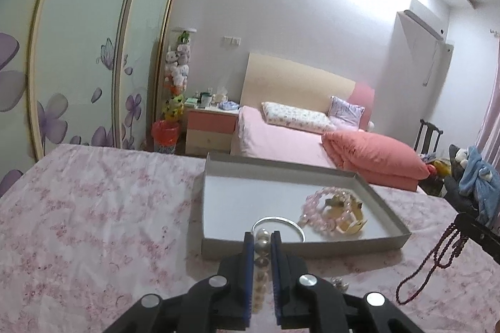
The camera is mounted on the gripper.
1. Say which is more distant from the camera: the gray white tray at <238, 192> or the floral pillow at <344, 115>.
The floral pillow is further away.
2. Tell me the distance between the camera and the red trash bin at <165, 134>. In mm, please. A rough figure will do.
Approximately 1731 millimetres.
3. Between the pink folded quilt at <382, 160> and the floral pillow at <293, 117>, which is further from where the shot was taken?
I think the floral pillow.
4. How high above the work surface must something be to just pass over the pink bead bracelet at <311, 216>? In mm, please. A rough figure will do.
Its top is 16 millimetres up.
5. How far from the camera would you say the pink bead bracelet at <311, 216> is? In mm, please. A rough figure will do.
It's roughly 326 millimetres from the lens.
